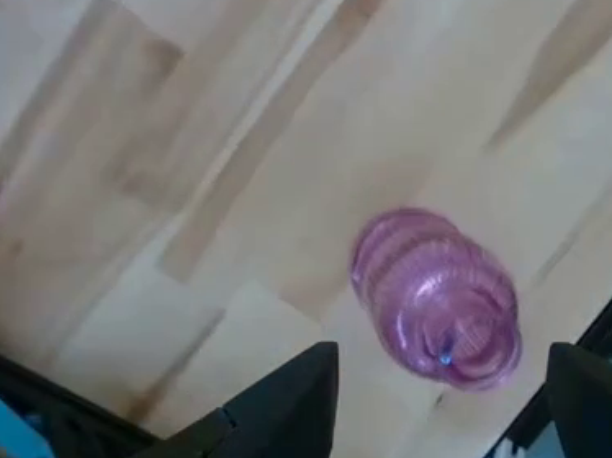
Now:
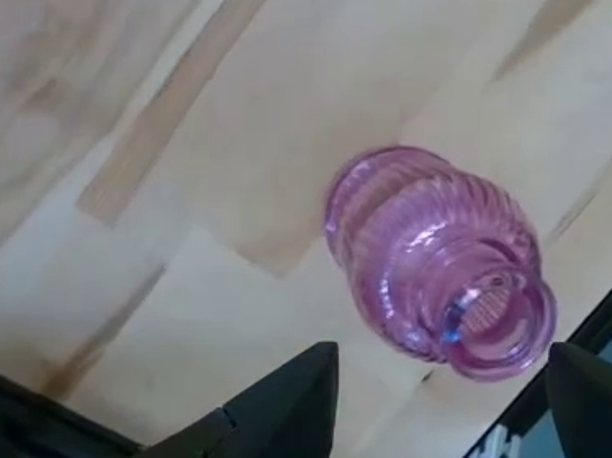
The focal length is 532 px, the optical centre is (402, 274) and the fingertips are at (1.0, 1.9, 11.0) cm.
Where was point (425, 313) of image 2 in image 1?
[428, 344]
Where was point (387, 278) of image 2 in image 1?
[400, 319]
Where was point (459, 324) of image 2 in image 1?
[450, 351]
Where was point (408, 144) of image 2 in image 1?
[417, 207]
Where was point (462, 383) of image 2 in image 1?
[465, 400]
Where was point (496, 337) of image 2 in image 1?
[482, 361]
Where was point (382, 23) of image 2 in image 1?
[393, 115]
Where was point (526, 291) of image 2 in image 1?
[501, 328]
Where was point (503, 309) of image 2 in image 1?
[485, 342]
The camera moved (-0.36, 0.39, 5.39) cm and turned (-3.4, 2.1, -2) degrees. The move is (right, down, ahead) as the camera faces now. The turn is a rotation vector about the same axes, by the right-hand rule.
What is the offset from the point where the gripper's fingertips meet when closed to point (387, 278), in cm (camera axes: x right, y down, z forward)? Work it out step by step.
Same point in image 1: (400, 319)
Lens distortion: small
With the camera's turn undone = (400, 319) rotated by (3.4, -2.1, 2) degrees = (380, 287)
Shift in y = 287 - 278 = 9 px, too small to triangulate
Depth by eye ≈ 14.9 cm
Right of the camera = (x - centre x) · depth / focal length = (387 - 402) · 14.9 / 532 = -0.4 cm
Down from the camera = (y - centre y) · depth / focal length = (278 - 274) · 14.9 / 532 = 0.1 cm
From the fingertips = (right, down, depth) - fingertips = (-0.4, 0.1, 14.9) - (1.0, 1.9, 11.0) = (-1.4, -1.8, 3.9) cm
Would the fingertips close on that exact spot? no
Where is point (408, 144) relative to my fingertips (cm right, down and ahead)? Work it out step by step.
Same point in image 1: (417, 207)
Lens distortion: small
With the camera's turn undone = (417, 207) rotated by (3.4, -2.1, 2) degrees = (400, 175)
Shift in y = 175 - 144 = 31 px
Pixels from centre = 175 - 274 = -99 px
Depth = (focal length · move down - pixels from centre · move ahead) / shift = (532 · 0.39 - (-99) · 5.39) / 31 = (207.48 - (-533.61)) / 31 = 741.09 / 31 = 23.9 cm
Right of the camera = (x - centre x) · depth / focal length = (408 - 402) · 23.9 / 532 = 0.3 cm
Down from the camera = (y - centre y) · depth / focal length = (144 - 274) · 23.9 / 532 = -5.8 cm
From the fingertips = (right, down, depth) - fingertips = (0.3, -5.8, 23.9) - (1.0, 1.9, 11.0) = (-0.7, -7.7, 12.9) cm
Would the fingertips close on that exact spot? no
